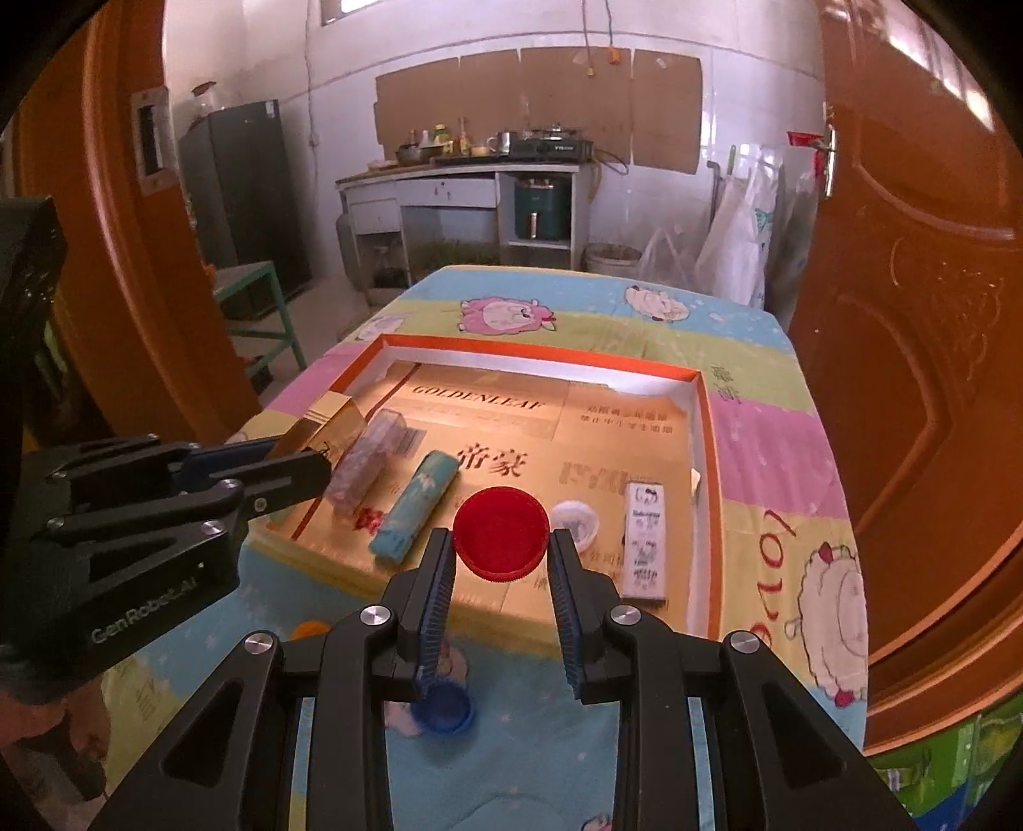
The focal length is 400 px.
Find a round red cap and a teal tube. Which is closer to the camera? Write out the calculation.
Round red cap: pixel (500, 528), depth ≈ 12.3 cm
Teal tube: pixel (416, 505), depth ≈ 23.8 cm
Depths: 12.3 < 23.8
Answer: round red cap
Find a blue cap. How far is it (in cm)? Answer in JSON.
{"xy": [445, 707], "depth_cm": 15.6}
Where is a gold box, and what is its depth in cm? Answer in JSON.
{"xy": [333, 416], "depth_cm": 15.2}
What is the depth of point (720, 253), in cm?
111.7
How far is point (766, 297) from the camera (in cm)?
121.7
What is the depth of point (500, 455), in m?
0.276
